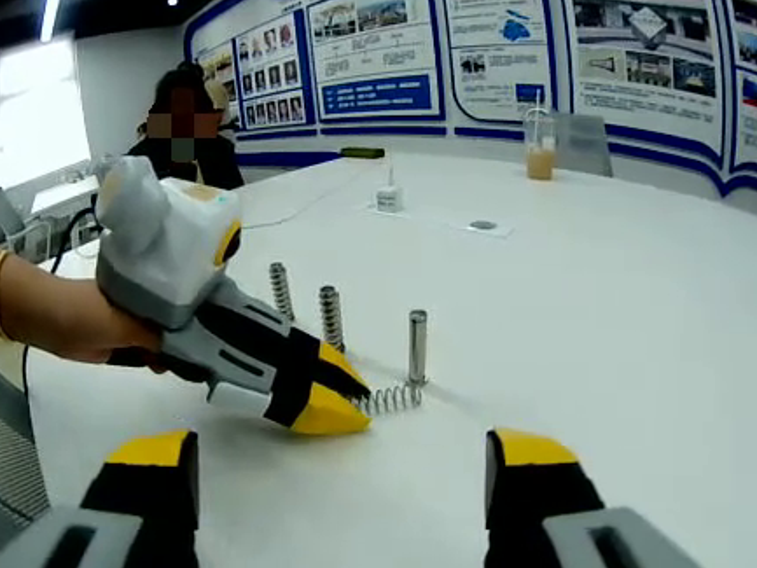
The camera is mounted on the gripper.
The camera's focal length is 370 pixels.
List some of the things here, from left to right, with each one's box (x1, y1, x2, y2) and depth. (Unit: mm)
1. metal cylinder: [269, 262, 295, 322]; 322 mm
2. metal cylinder: [320, 285, 346, 351]; 273 mm
3. white power adapter: [376, 163, 404, 213]; 605 mm
4. metal cylinder: [407, 309, 427, 386]; 228 mm
5. gray mesh chair: [552, 114, 614, 177]; 1416 mm

